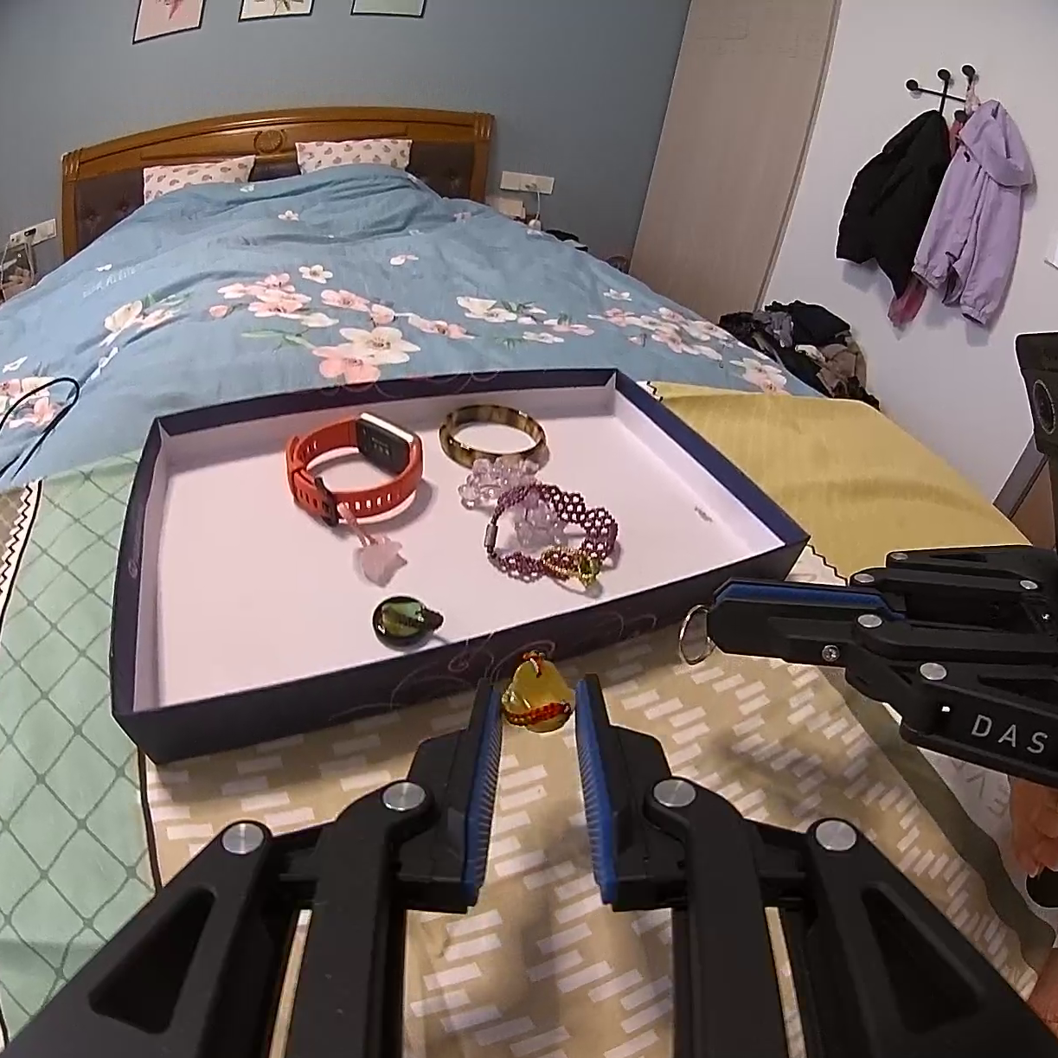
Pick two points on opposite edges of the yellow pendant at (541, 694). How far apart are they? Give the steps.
True span: about 1.6 cm
Edges: (524, 727), (556, 668)
Span in pixels = sqrt((556 - 524)^2 + (727 - 668)^2) = 67 px
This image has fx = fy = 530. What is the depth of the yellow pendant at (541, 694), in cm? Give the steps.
Distance = focal length * true span / span in pixels = 530 * 1.6 / 67 = 12.7 cm
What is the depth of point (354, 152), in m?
1.429
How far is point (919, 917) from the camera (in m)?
0.043
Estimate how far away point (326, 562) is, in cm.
21.7
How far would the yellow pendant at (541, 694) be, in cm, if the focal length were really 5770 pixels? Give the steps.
Distance = focal length * true span / span in pixels = 5770 * 1.6 / 67 = 137.8 cm
